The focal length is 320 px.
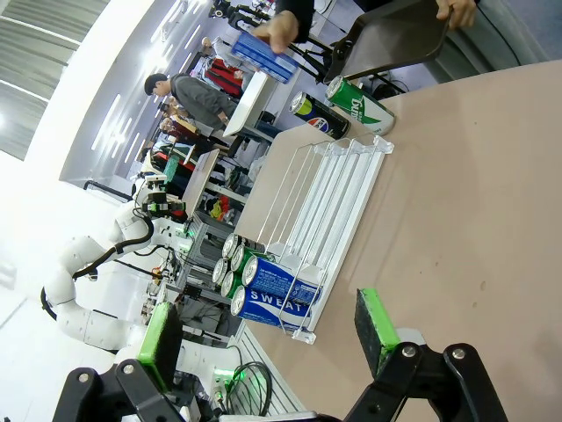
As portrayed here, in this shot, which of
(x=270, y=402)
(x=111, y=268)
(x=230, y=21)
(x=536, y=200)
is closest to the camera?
(x=536, y=200)

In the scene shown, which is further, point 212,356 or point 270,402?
point 212,356

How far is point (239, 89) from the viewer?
5117 millimetres

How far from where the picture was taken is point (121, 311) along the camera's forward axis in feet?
9.112

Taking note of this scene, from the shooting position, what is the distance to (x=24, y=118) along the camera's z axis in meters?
2.824

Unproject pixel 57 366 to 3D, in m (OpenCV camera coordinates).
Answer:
(-2.368, 1.565, 2.526)

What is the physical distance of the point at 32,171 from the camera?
9.822 feet

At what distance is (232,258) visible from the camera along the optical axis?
63.5 centimetres

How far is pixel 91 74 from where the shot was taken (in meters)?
3.076

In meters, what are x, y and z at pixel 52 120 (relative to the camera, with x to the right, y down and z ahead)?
(-2.726, -1.156, 2.988)

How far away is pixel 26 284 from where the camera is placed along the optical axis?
3122mm

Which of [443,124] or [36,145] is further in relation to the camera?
[36,145]

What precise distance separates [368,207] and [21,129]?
4153 mm

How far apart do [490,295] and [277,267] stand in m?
0.323

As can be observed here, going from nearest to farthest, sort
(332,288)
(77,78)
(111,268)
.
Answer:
(332,288)
(111,268)
(77,78)

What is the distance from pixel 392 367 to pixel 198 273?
9.369ft

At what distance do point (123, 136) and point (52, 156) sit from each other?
6.719 ft

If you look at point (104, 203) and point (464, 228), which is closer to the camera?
point (464, 228)

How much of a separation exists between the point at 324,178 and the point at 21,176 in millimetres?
3957

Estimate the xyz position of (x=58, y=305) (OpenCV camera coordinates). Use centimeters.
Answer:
(-68.5, 26.8, 78.9)

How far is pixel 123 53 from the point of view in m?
3.264

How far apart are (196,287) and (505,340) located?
9.251 feet

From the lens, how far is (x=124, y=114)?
4508 mm
